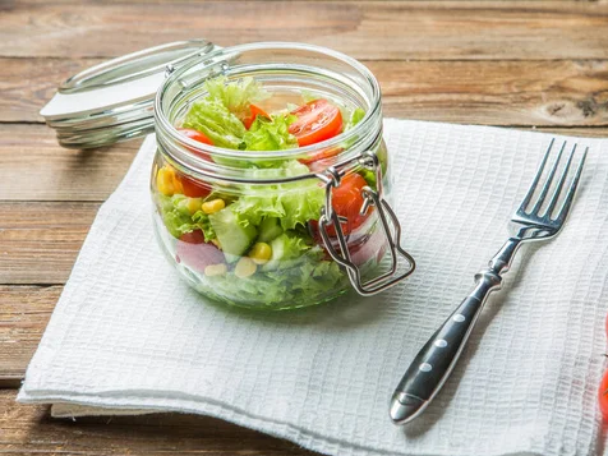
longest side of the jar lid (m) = 0.109
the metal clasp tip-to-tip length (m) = 0.067
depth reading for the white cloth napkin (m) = 0.761
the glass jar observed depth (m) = 0.736
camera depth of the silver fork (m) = 0.776
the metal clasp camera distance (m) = 0.747
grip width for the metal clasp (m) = 0.038
